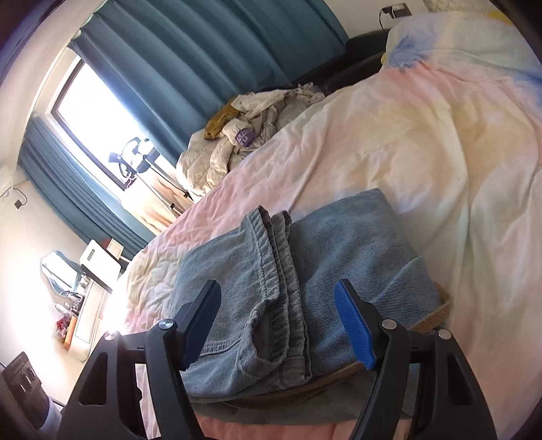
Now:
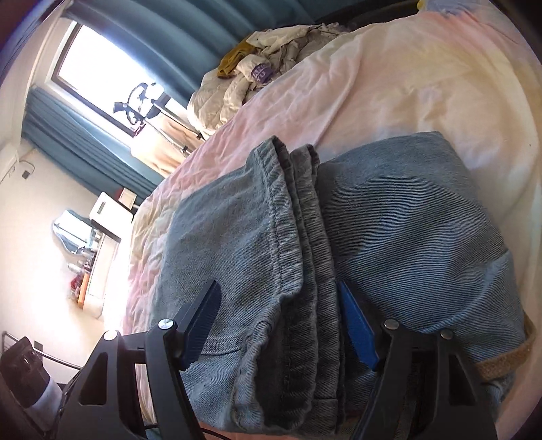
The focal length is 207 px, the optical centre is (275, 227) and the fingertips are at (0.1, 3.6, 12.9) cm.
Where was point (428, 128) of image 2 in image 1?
[373, 187]
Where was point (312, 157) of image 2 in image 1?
[286, 219]
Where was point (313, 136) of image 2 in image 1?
[288, 202]
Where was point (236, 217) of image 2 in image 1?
[235, 262]
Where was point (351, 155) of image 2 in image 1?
[313, 215]
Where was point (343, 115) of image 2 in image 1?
[311, 183]
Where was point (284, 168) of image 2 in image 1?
[267, 228]
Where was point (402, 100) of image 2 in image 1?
[356, 165]
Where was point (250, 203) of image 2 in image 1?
[245, 253]
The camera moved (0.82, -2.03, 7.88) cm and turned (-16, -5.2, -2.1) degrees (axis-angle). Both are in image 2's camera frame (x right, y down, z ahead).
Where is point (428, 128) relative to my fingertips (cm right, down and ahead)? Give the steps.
Match in image 1: (373, 187)
Lens distortion: too large to triangulate
Estimated depth: about 16.1 cm
Right of the camera: about 16.7 cm
Down from the camera: about -10.7 cm
Offset = (right, down, depth) - fingertips = (16.7, -10.7, 16.1) - (0.1, 3.6, 12.9) = (16.6, -14.3, 3.2) cm
Would the fingertips close on that exact spot? no
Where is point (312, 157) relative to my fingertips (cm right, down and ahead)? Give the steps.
Match in image 1: (286, 219)
Lens distortion: small
Corrected for the turn = (286, 219) rotated by (16, 5.2, 2.1) degrees = (308, 159)
Disparity in x = 308 - 312 = -4 px, too small to triangulate
Estimated depth: about 15.2 cm
Right of the camera: about 2.9 cm
Down from the camera: about -5.4 cm
Offset = (right, down, depth) - fingertips = (2.9, -5.4, 15.2) - (0.1, 3.6, 12.9) = (2.8, -9.0, 2.3) cm
Would the fingertips close on that exact spot? no
